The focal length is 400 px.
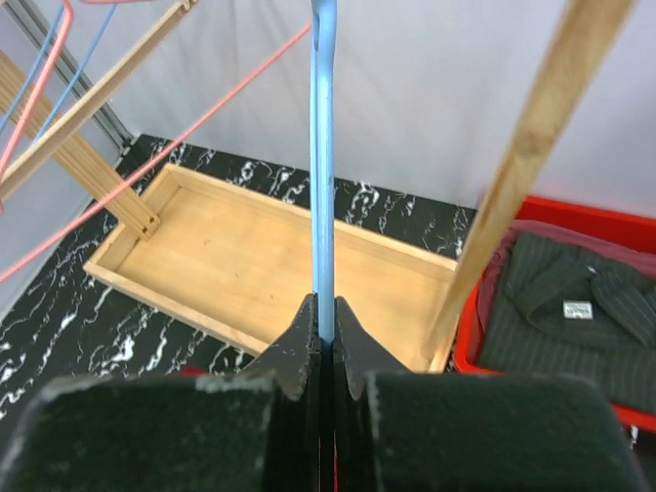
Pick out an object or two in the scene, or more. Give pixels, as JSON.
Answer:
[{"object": "bare blue hanger", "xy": [323, 154]}]

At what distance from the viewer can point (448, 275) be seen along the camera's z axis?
603mm

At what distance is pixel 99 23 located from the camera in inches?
23.81

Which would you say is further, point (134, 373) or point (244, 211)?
point (244, 211)

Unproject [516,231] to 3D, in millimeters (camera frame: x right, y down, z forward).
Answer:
(284, -30, 616)

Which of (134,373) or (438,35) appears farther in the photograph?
(134,373)

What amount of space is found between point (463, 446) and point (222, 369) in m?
0.612

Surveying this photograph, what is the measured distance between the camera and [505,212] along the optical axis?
8.65 inches

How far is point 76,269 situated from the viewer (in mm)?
700

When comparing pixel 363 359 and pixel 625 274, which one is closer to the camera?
pixel 363 359

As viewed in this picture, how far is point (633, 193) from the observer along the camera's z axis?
547 millimetres

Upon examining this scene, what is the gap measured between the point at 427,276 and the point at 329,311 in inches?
21.09

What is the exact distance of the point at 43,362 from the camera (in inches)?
24.48

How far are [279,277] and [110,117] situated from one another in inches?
20.04

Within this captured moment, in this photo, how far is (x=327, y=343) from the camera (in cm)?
9.7

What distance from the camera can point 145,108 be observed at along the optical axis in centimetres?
76.6

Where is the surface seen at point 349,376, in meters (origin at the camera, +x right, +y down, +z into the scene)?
(0.003, 0.024, 0.075)

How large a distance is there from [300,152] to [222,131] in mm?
156
